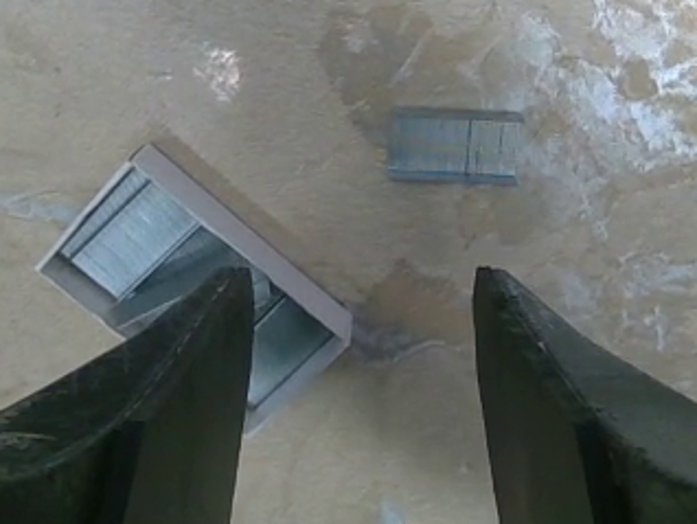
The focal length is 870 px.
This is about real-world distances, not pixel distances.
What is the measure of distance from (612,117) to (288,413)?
0.299ft

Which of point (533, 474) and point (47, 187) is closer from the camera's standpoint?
point (533, 474)

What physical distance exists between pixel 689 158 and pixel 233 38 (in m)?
0.089

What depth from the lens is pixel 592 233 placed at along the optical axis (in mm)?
169

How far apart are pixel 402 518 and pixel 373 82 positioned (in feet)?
0.326

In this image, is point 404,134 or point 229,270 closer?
point 229,270

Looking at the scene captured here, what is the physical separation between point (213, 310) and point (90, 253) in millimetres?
56

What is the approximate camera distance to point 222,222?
16.5 cm

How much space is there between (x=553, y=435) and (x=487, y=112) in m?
0.083

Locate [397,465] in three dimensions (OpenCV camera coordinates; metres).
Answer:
(0.011, 0.044, 0.193)

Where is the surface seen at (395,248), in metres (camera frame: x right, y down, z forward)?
(0.009, -0.003, 0.172)

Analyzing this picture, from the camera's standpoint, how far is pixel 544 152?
6.40 inches

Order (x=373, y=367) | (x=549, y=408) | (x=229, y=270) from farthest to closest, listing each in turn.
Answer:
(x=373, y=367) → (x=229, y=270) → (x=549, y=408)

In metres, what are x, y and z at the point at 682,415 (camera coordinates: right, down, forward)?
(0.033, 0.015, 0.085)

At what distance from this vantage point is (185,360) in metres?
0.101

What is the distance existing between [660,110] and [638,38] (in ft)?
0.048

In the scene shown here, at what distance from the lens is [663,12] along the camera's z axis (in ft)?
0.495

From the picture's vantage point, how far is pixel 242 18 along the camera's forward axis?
0.155 meters

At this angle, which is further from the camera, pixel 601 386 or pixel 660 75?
pixel 660 75

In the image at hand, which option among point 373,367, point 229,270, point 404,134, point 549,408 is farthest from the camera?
point 373,367

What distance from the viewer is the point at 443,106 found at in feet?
0.525

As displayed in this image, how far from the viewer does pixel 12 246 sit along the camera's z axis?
0.176m

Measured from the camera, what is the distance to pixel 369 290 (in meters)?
0.176
